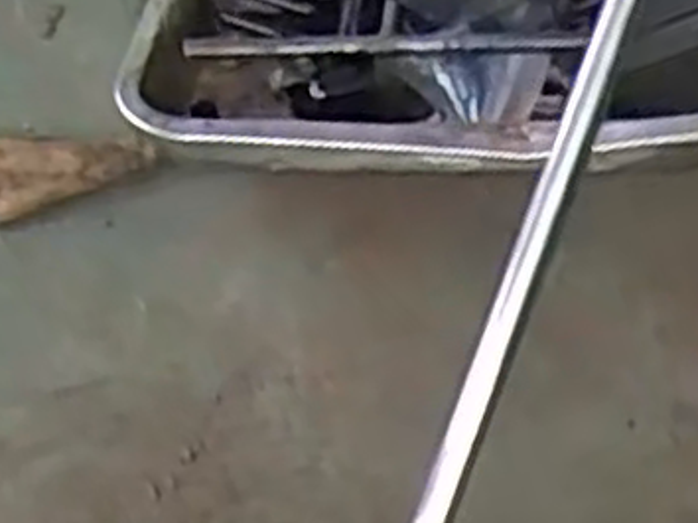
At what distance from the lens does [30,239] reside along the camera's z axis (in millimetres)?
688

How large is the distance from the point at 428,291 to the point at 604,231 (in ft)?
0.345

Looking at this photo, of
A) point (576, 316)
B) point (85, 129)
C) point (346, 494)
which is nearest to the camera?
point (346, 494)

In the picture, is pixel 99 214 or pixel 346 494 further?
pixel 99 214

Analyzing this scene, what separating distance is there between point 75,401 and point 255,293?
3.91 inches

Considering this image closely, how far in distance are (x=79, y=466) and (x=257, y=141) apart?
16.6 centimetres

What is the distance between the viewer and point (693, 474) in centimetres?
60.9

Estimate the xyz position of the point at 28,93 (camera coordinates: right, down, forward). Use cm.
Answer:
(-16.9, -8.9, 75.5)

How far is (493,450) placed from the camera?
59.9cm

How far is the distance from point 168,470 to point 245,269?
0.118 m

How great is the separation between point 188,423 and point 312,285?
0.302 ft

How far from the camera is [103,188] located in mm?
703

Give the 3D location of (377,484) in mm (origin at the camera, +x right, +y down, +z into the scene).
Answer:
(12, 92, 595)

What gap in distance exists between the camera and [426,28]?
2.328ft

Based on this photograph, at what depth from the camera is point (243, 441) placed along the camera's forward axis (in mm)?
608

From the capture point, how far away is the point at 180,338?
0.649 m

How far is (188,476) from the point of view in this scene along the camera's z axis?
59.6 centimetres

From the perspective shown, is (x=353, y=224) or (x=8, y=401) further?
(x=353, y=224)

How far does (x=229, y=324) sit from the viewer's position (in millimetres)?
656

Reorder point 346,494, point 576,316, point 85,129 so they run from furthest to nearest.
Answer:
point 85,129, point 576,316, point 346,494

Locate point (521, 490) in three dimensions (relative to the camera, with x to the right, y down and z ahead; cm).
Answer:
(7.0, 9.3, 59.2)

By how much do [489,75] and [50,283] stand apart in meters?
0.228
